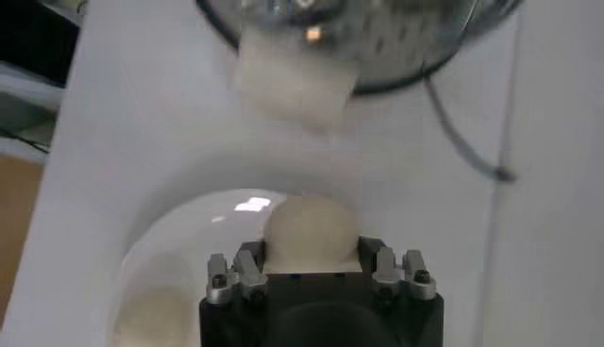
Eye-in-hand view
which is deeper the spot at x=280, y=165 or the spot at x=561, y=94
the spot at x=561, y=94
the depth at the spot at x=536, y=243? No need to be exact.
approximately 45 centimeters
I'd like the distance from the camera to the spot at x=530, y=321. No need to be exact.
approximately 43 centimeters
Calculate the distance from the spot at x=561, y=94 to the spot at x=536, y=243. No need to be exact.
approximately 23 centimeters
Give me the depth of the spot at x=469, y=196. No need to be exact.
approximately 44 centimeters
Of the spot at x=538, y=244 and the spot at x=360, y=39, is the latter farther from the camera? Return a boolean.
false
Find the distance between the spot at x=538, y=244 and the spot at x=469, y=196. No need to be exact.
approximately 13 centimeters
